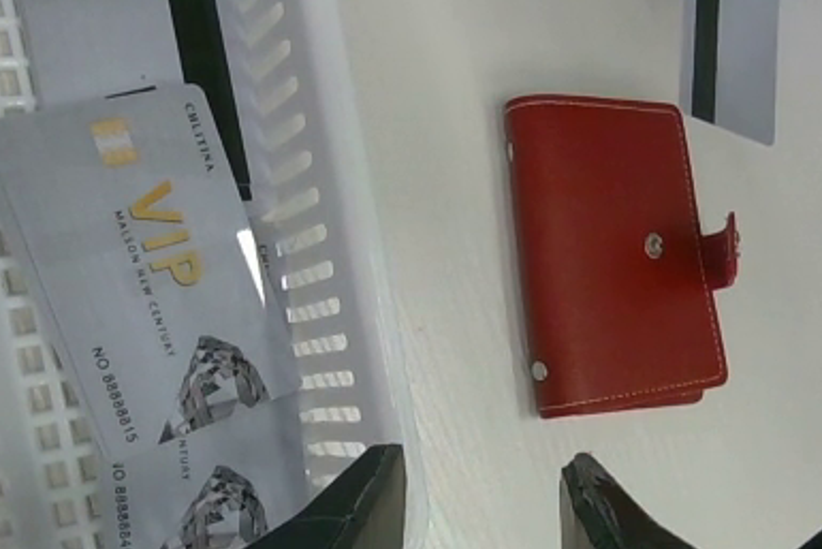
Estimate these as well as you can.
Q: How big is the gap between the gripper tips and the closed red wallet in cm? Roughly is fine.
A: 15
